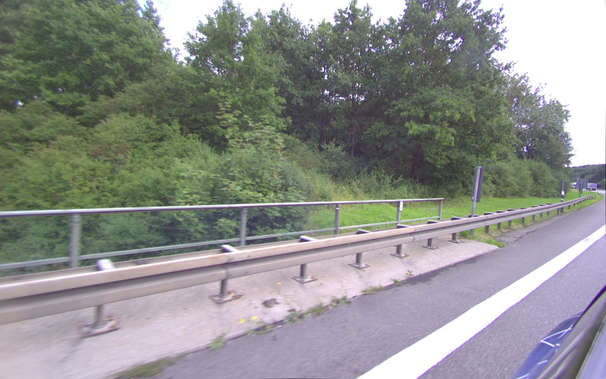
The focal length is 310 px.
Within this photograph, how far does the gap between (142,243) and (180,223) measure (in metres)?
1.25

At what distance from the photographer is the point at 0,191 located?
10933 mm

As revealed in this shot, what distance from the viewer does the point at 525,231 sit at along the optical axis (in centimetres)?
1116

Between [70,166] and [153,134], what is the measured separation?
4.63 m

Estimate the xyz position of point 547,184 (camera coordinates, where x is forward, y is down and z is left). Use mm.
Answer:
(39355, -194, -31186)

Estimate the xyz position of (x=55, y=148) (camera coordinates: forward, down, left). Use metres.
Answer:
(14.30, -1.66, 11.14)

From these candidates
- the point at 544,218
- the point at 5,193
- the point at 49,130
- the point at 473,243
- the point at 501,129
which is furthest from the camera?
the point at 501,129

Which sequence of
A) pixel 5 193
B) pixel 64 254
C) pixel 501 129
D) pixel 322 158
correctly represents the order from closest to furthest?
pixel 64 254 → pixel 5 193 → pixel 322 158 → pixel 501 129

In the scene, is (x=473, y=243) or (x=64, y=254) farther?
(x=64, y=254)

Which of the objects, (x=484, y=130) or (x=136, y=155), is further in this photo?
(x=484, y=130)

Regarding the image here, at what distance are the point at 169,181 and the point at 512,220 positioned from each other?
40.0ft

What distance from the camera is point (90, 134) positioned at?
13.0m

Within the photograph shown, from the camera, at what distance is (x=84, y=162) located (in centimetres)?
1149

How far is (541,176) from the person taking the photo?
3861cm

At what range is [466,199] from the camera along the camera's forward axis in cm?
2227

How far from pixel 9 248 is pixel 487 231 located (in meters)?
14.5

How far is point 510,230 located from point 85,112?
64.7ft

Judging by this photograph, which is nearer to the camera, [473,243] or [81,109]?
[473,243]

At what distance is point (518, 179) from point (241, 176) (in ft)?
113

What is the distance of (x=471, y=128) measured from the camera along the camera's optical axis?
69.5 ft

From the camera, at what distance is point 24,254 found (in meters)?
8.82

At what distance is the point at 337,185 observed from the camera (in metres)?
20.0

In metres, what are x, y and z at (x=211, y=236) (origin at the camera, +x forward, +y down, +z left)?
(7.54, 1.16, 2.09)
